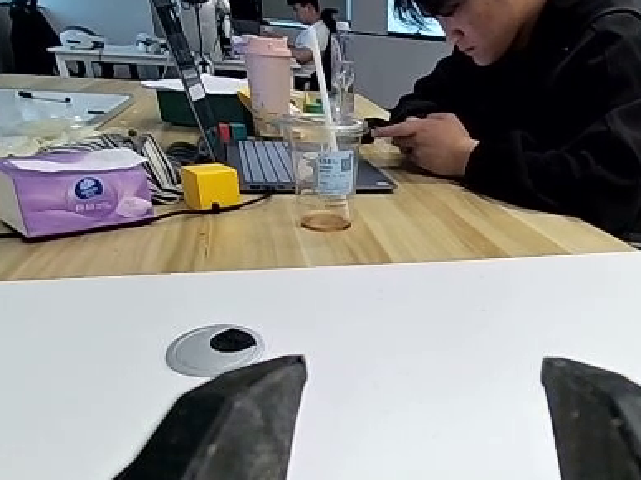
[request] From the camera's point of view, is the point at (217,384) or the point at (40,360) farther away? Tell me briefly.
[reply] Probably the point at (40,360).
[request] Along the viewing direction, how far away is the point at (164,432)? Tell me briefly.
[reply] Close to 6.8 centimetres.
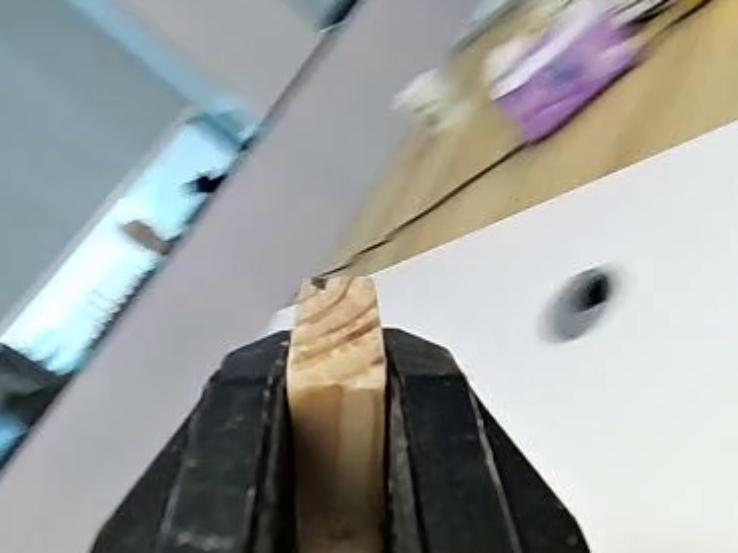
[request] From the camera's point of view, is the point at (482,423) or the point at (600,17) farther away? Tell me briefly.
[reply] Probably the point at (600,17).
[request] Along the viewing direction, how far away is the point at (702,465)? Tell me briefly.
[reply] Close to 27.4 centimetres.
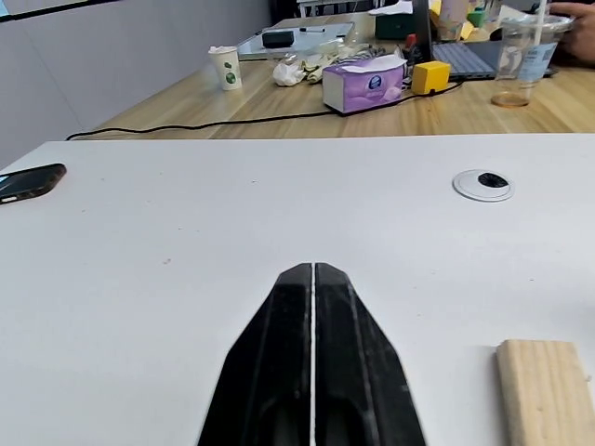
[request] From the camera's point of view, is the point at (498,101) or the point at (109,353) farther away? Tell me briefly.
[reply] Probably the point at (498,101).
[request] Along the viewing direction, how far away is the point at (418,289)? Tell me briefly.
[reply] Close to 22.8 centimetres.
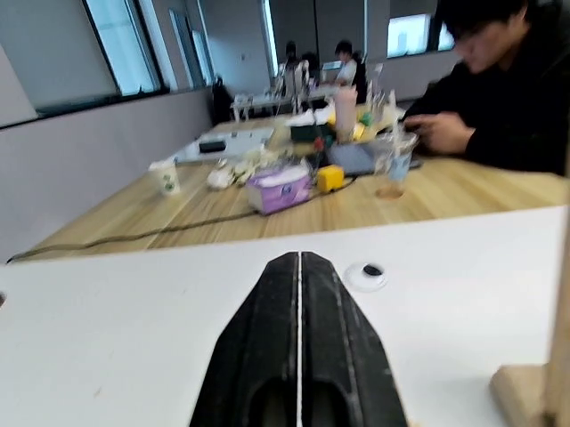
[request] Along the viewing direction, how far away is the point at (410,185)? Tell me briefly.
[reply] Close to 62.4 centimetres.
